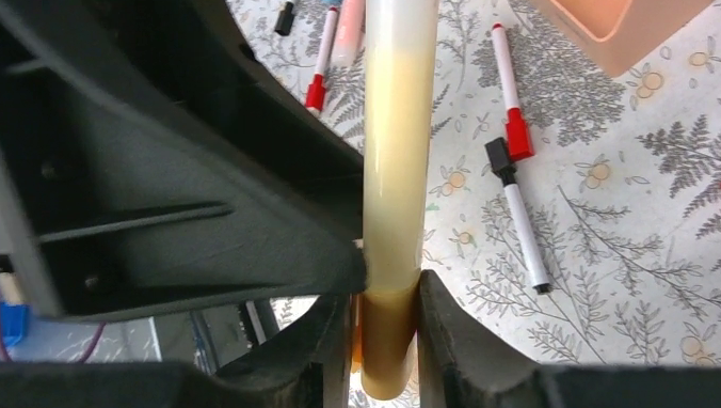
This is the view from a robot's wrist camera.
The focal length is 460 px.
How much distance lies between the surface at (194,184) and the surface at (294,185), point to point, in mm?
About 41 millimetres.
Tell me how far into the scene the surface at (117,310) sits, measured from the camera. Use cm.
About 11.6 centimetres.
